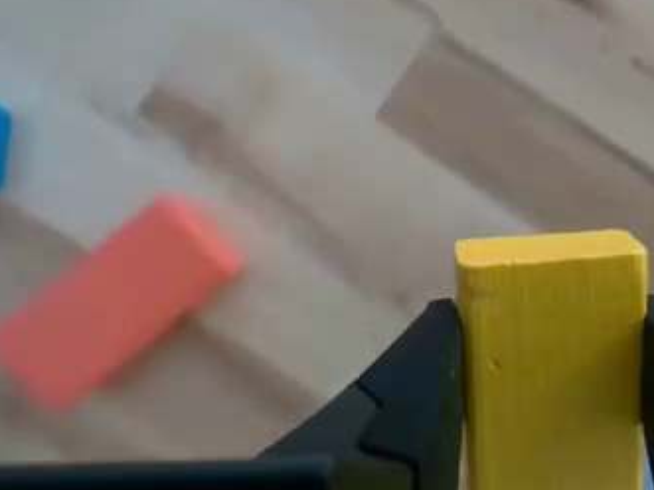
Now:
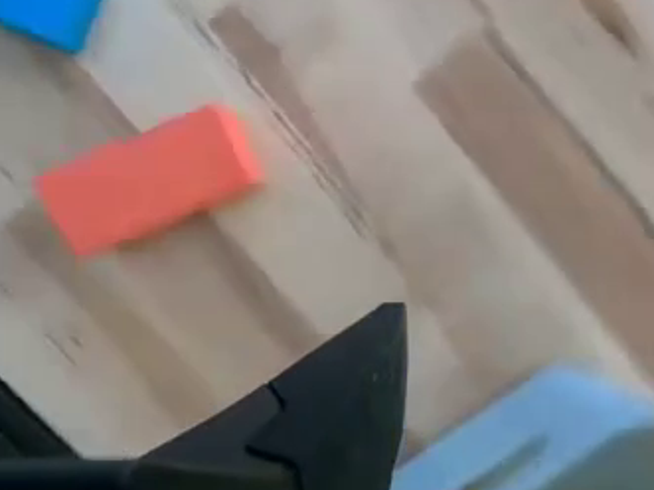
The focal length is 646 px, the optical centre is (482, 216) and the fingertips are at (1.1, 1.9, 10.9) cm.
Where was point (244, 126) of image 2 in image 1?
[202, 212]
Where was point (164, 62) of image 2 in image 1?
[98, 168]
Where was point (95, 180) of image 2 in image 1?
[49, 319]
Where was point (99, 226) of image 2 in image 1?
[73, 368]
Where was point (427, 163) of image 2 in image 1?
[417, 194]
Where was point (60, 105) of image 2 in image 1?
out of view
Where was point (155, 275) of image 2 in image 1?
[147, 400]
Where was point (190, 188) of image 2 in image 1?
[163, 296]
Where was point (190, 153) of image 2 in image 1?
[151, 258]
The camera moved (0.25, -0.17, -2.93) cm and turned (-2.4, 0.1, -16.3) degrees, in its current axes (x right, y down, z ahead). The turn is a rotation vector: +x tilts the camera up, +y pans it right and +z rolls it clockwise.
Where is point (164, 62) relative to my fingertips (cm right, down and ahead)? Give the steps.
Match in image 1: (98, 168)
Lens distortion: small
Without the rotation = (98, 168) rotated by (2.4, -0.1, 16.3) degrees = (127, 34)
Disparity in x = 127 - 164 = -37 px
Pixels from centre = 127 - 482 = -355 px
Depth = (focal length * move right - pixels from centre * move ahead) / disparity = (646 * 0.25 - (-355) * (-2.93)) / (-37) = (161.5 - 1040.15) / (-37) = -878.65 / (-37) = 23.7 cm
Right of the camera = (x - centre x) * depth / focal length = (164 - 482) * 23.7 / 646 = -11.7 cm
Down from the camera = (y - centre y) * depth / focal length = (62 - 216) * 23.7 / 646 = -5.6 cm
Offset = (right, down, depth) - fingertips = (-11.7, -5.6, 23.7) - (1.1, 1.9, 10.9) = (-12.8, -7.5, 12.8) cm
Is that point where the fingertips would close? no
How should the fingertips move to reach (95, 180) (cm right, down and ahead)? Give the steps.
Match in image 1: (49, 319)
Lens distortion: small
Without the rotation = (49, 319) rotated by (2.4, -0.1, 16.3) degrees = (40, 166)
Disparity in x = 40 - 95 = -55 px
Pixels from centre = 40 - 482 = -442 px
Depth = (focal length * move right - pixels from centre * move ahead) / disparity = (646 * 0.25 - (-442) * (-2.93)) / (-55) = (161.5 - 1295.06) / (-55) = -1133.56 / (-55) = 20.6 cm
Right of the camera = (x - centre x) * depth / focal length = (95 - 482) * 20.6 / 646 = -12.3 cm
Down from the camera = (y - centre y) * depth / focal length = (180 - 216) * 20.6 / 646 = -1.1 cm
Offset = (right, down, depth) - fingertips = (-12.3, -1.1, 20.6) - (1.1, 1.9, 10.9) = (-13.4, -3.0, 9.7) cm
Is that point where the fingertips would close? no
